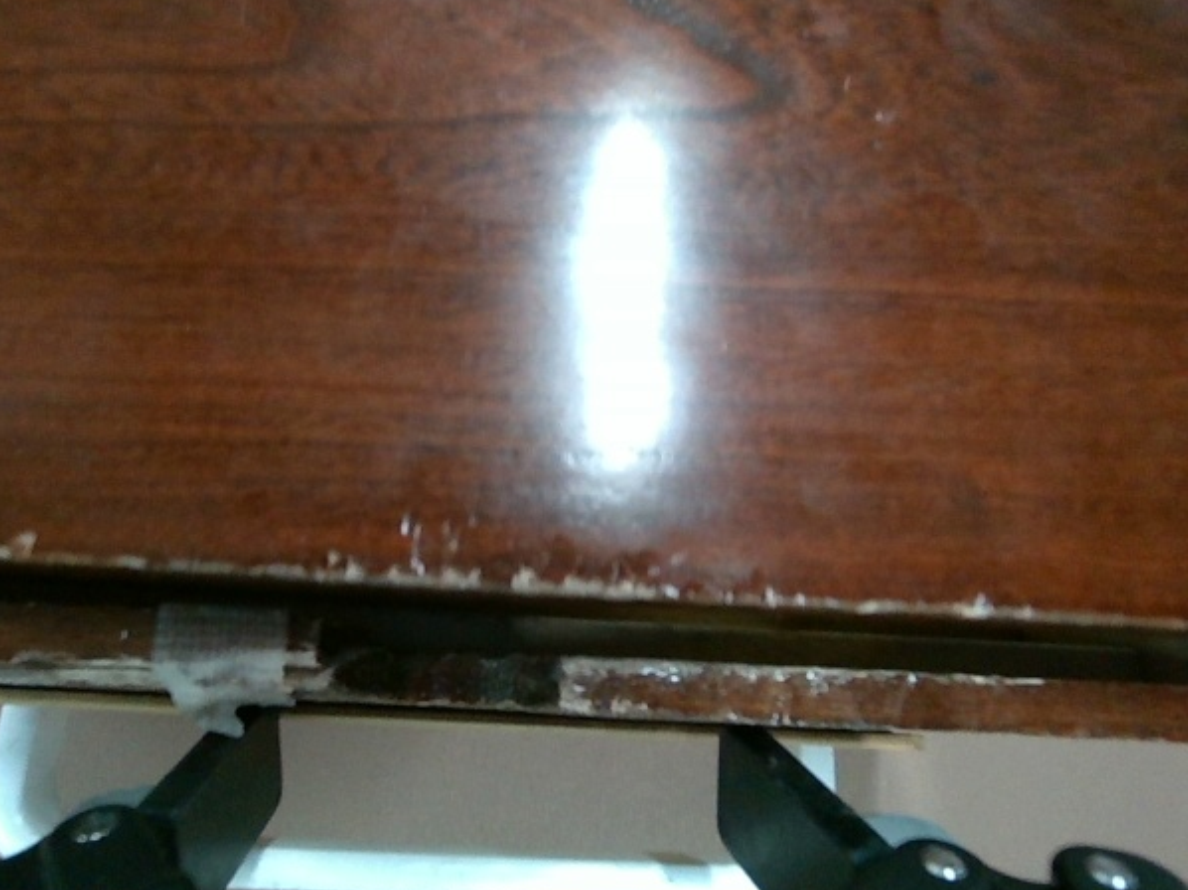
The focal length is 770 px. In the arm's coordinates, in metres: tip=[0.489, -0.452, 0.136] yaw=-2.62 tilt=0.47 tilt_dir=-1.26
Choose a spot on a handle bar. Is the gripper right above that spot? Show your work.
Handle bar: at (495, 873)
Going straight down, the gripper lands at: (510, 738)
Error right in the image ≈ -0.001 m
Error up in the image ≈ -0.033 m
Image right, in the arm's axes = (cos(yaw), sin(yaw)) = (cos(-2.62), sin(-2.62)) = (-0.867, -0.498)
Image up, in the arm's axes = (-sin(yaw), cos(yaw)) = (0.498, -0.867)
Move = error right × image right + error up × image up = -0.001 × (-0.867, -0.498) + (-0.033) × (0.498, -0.867) = (-0.016, 0.029) m
Goal = tip + move = (0.489, -0.452) + (-0.016, 0.029) = (0.473, -0.423) m
Distance to move = √((-0.016)² + 0.029²) = 0.033 m
Lined up (within 0.02 m)? 0.033 ≥ 0.02, so no
